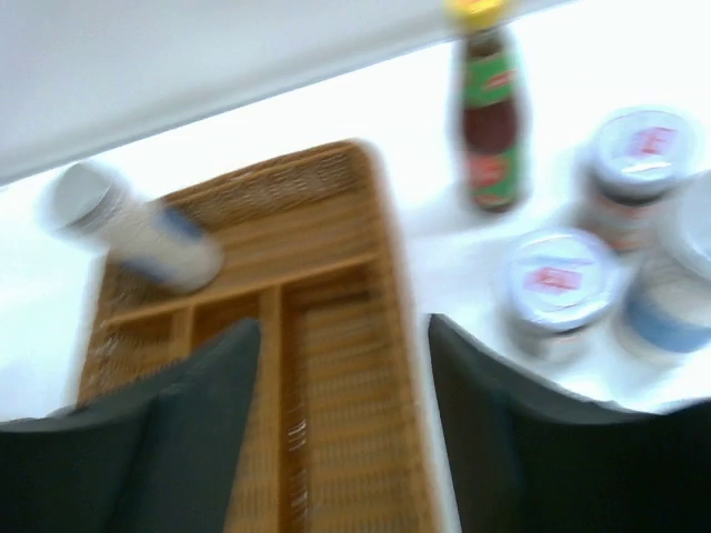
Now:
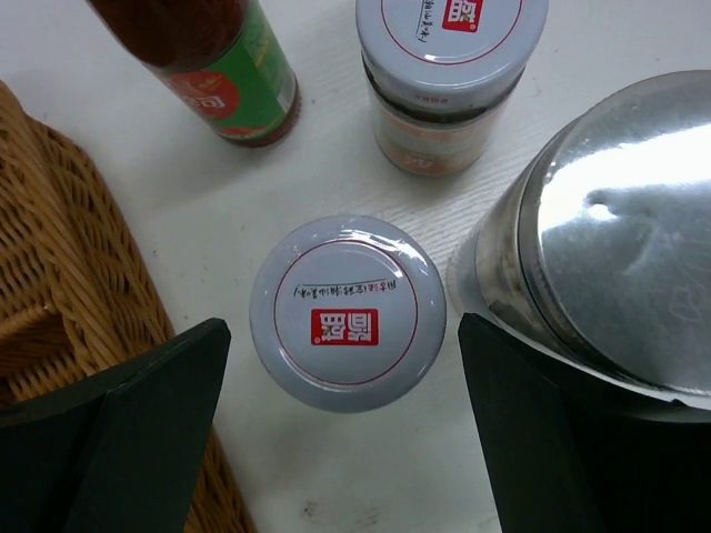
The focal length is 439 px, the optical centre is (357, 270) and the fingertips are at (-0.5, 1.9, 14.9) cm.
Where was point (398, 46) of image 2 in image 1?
[616, 158]
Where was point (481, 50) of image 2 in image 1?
[662, 163]
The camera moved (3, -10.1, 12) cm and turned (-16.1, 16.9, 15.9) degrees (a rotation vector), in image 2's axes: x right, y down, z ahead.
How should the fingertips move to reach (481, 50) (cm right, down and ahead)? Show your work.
Match in image 1: (662, 163)
Lens distortion: small
Without the rotation = (662, 163) rotated by (16.1, -16.9, -15.9) degrees = (471, -19)
Shift in y = -19 - 50 = -69 px
Pixels from centre = -19 - 270 = -289 px
Depth = (focal length * move down - pixels from centre * move ahead) / shift = (439 * (-10.1) - (-289) * 12) / (-69) = (-4433.9 - (-3468)) / (-69) = -965.9 / (-69) = 14.0 cm
Right of the camera: about 4.0 cm
Down from the camera: about -7.2 cm
Offset = (right, down, depth) - fingertips = (4.0, -7.2, 14.0) - (-0.5, 1.9, 14.9) = (4.5, -9.1, -0.9) cm
Between the fingers? no
